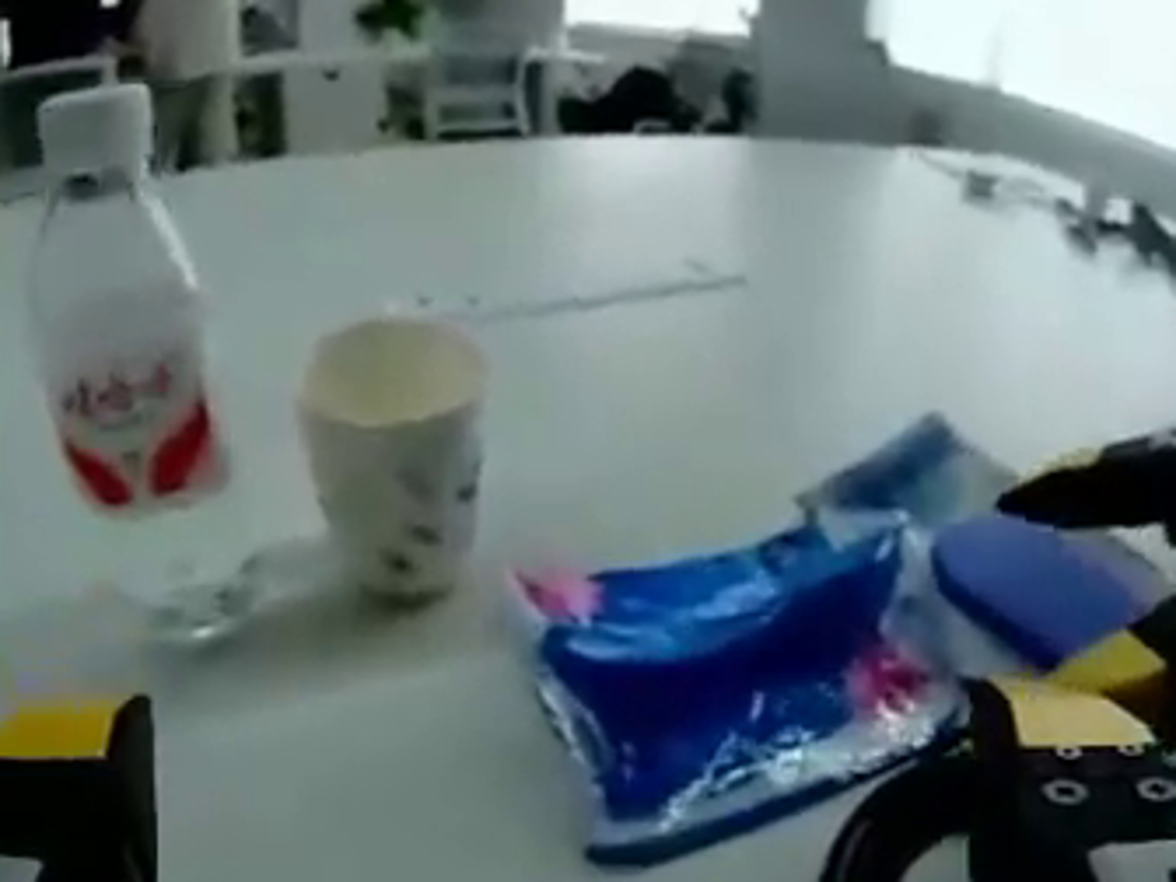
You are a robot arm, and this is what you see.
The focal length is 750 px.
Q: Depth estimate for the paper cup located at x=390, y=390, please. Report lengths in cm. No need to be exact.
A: Roughly 25 centimeters from the viewpoint.
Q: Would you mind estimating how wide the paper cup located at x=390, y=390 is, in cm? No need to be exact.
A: I'd say 5 centimeters.
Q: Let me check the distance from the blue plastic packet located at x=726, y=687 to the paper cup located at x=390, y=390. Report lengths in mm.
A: Just about 147 millimeters.
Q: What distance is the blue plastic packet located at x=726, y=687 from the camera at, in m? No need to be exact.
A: 0.21 meters from the camera.
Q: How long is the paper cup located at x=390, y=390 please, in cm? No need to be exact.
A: around 10 centimeters
